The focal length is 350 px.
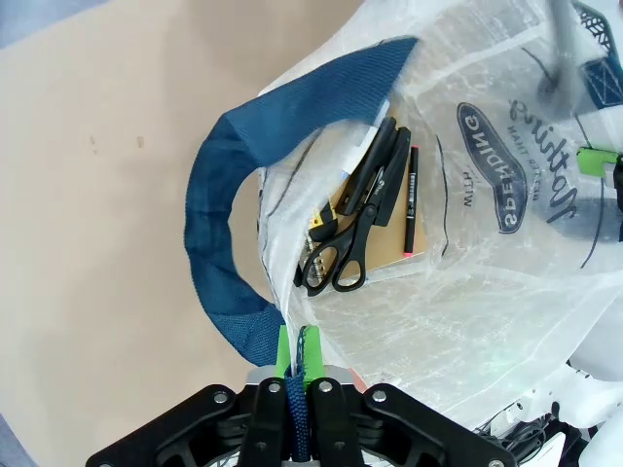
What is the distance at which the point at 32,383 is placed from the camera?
333 millimetres

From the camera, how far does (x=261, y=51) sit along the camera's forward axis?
1.161 ft

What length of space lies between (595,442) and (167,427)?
713 mm

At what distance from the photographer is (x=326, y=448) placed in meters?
0.075

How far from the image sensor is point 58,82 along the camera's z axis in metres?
0.295

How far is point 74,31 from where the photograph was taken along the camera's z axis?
287 mm

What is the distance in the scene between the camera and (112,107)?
1.056ft

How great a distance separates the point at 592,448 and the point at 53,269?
0.878 m

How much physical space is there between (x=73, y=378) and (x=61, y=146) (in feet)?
0.932

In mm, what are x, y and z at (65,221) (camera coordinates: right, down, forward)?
(-286, -35, 326)

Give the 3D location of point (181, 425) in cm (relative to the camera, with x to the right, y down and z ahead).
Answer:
(-3.7, 4.7, 8.3)

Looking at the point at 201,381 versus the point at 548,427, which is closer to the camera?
the point at 201,381

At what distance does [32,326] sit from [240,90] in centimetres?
38.3

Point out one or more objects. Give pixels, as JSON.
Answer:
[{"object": "pen", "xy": [413, 198]}]

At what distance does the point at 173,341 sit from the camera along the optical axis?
380 mm

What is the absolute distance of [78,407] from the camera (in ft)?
1.167

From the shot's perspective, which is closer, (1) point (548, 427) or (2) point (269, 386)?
(2) point (269, 386)

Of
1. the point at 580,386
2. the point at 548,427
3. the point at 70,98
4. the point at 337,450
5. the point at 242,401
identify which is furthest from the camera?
the point at 548,427
